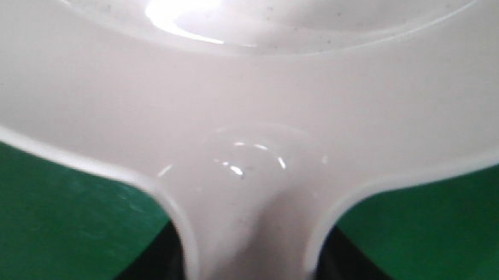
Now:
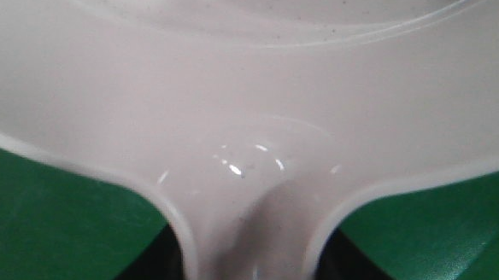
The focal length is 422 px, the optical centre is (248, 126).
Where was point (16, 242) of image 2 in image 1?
[53, 196]
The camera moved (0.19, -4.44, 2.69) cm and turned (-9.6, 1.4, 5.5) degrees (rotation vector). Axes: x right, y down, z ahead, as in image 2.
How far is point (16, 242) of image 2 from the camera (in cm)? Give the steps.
Match in image 1: (53, 196)
Lens distortion: small
Corrected for the turn = (53, 196) rotated by (9.6, -1.4, -5.5) degrees = (48, 144)
Disparity in y = 144 - 242 = -98 px
Pixels from centre = 144 - 126 = 18 px
Depth = (focal length * move down - pixels from centre * move ahead) / disparity = (422 * (-4.44) - 18 * 2.69) / (-98) = (-1873.68 - 48.42) / (-98) = -1922.1 / (-98) = 19.6 cm
